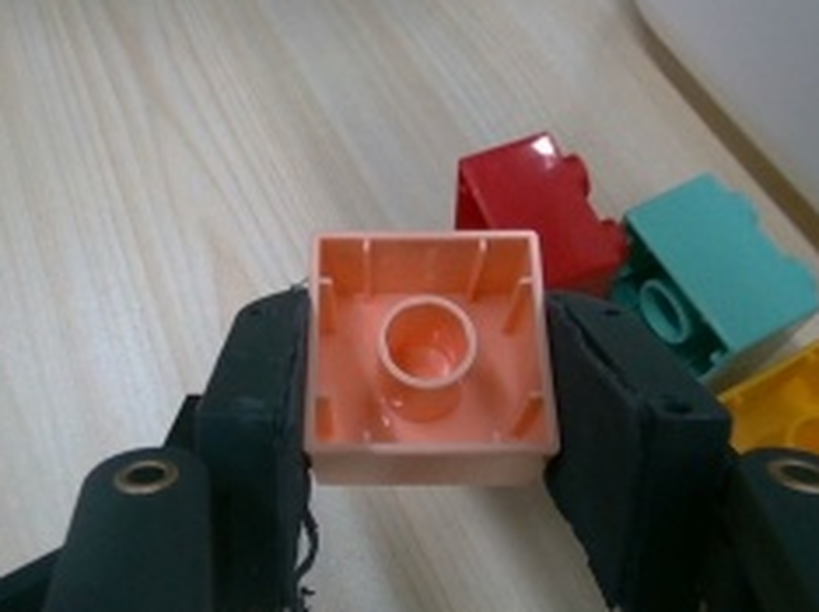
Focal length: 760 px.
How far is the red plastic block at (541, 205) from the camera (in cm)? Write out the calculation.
True size ≈ 3.5 cm
Edge pixels: (467, 157), (625, 261)
Size in the image = sqrt((625 - 467)^2 + (261 - 157)^2) = 189 px
Depth = focal length * true size / size in the image = 760 * 3.5 / 189 = 14.1 cm
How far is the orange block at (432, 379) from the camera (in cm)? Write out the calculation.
True size ≈ 3.2 cm
Edge pixels: (432, 236), (432, 480)
Size in the image = 480 - 236 = 244 px
Depth = focal length * true size / size in the image = 760 * 3.2 / 244 = 10.0 cm
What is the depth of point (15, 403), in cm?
16.3
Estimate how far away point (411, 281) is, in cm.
11.1
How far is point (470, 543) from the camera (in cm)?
14.3
